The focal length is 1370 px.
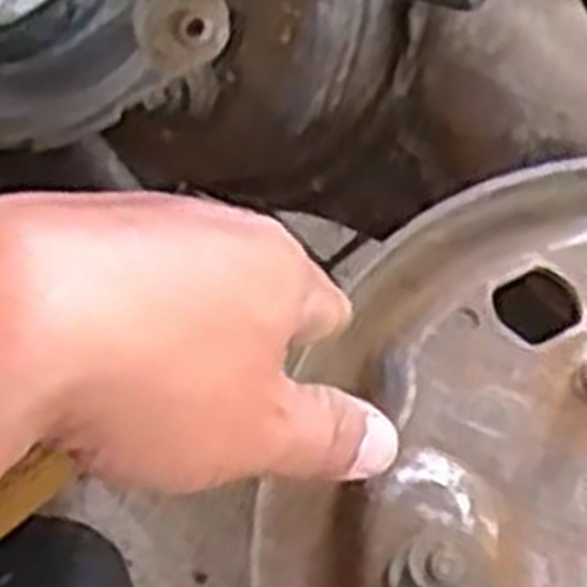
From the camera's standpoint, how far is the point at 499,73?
492 millimetres

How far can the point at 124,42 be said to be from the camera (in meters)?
0.44

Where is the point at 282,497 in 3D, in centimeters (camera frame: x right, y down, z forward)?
(-0.4, 6.1, 41.2)

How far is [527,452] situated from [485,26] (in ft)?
0.52

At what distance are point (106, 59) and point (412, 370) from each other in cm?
13.9

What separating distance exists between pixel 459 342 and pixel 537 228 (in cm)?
6.1

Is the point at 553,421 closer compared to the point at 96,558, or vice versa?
the point at 553,421

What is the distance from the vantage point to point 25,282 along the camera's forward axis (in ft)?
0.83

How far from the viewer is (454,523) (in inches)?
16.00

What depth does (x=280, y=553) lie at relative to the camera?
0.41 meters

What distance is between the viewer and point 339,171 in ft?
1.81

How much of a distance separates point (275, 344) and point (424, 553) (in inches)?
4.35

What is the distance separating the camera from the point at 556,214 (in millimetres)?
478

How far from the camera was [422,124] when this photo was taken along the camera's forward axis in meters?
0.52

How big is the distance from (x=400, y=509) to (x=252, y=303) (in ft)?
0.43

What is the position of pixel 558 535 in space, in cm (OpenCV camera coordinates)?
(7.7, 7.1, 41.3)

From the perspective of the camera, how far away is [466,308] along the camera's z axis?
0.44m

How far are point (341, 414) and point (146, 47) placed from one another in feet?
0.53

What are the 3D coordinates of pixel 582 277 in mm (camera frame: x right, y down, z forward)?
(94, -5, 459)
